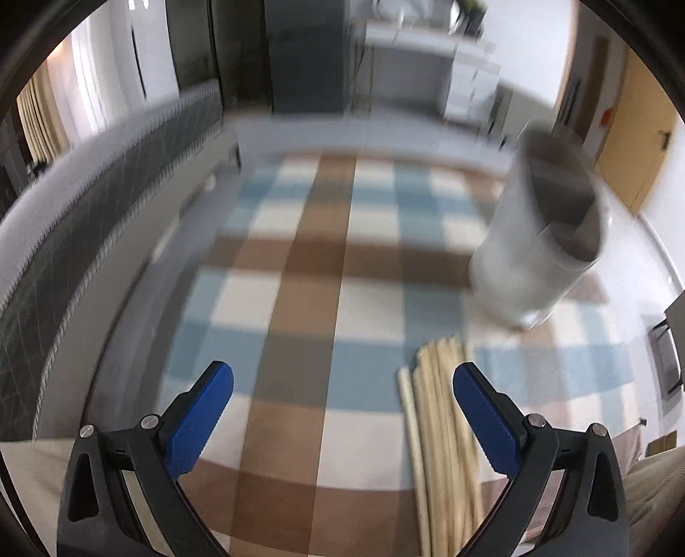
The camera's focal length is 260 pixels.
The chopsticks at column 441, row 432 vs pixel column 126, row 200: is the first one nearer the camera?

Yes

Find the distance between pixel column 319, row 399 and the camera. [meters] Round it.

0.19 m

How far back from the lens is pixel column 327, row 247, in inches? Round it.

11 in

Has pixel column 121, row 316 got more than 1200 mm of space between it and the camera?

No

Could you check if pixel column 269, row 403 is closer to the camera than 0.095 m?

No

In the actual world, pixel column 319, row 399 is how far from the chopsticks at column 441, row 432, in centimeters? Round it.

10 cm

